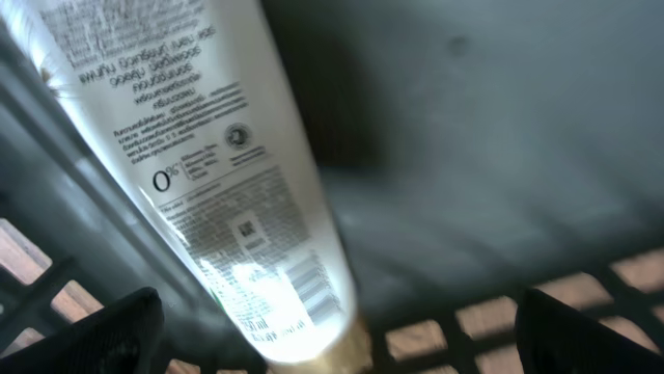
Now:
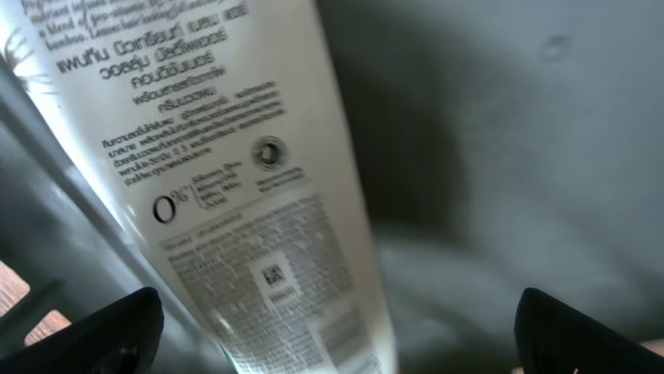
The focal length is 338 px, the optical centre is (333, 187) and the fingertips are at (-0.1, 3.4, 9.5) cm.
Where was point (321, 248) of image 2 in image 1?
[283, 207]
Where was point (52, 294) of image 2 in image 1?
[70, 267]
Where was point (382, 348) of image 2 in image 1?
[337, 283]
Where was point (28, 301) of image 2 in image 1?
[52, 272]
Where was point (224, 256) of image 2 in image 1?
[208, 215]
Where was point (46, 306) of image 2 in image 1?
[66, 277]
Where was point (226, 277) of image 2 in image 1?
[211, 232]
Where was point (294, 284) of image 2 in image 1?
[263, 236]
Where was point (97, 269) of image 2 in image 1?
[104, 247]
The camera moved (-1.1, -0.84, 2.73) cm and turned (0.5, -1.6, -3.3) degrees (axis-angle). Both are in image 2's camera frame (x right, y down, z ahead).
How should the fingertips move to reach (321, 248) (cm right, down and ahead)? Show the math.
Match in image 1: (283, 207)
Lens distortion: small
Corrected for the turn = (283, 207) rotated by (-0.5, 1.6, 3.3) degrees = (291, 207)
Parallax in y = 207 - 248 = -41 px
Pixels from centre = 207 - 187 = 20 px
Depth = (focal length * move down - pixels from centre * move ahead) / parallax = (338 * (-0.84) - 20 * 2.73) / (-41) = (-283.92 - 54.6) / (-41) = -338.52 / (-41) = 8.3 cm
Right of the camera = (x - centre x) * depth / focal length = (321 - 333) * 8.3 / 338 = -0.3 cm
Down from the camera = (y - centre y) * depth / focal length = (248 - 187) * 8.3 / 338 = 1.5 cm
Offset = (right, down, depth) - fingertips = (-0.3, 1.5, 8.3) - (-0.1, 3.4, 9.5) = (-0.2, -1.9, -1.2) cm
Between the fingers? no
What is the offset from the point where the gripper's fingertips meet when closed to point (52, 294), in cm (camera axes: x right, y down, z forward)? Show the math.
Match in image 1: (70, 267)
Lens distortion: small
Corrected for the turn = (70, 267) rotated by (-0.5, 1.6, 3.3) degrees = (80, 254)
Parallax in y = 254 - 294 = -40 px
Pixels from centre = 254 - 187 = 67 px
Depth = (focal length * move down - pixels from centre * move ahead) / parallax = (338 * (-0.84) - 67 * 2.73) / (-40) = (-283.92 - 182.91) / (-40) = -466.83 / (-40) = 11.7 cm
Right of the camera ≈ -9.9 cm
Down from the camera ≈ 3.7 cm
Offset = (right, down, depth) - fingertips = (-9.9, 3.7, 11.7) - (-0.1, 3.4, 9.5) = (-9.8, 0.3, 2.2) cm
Between the fingers? no
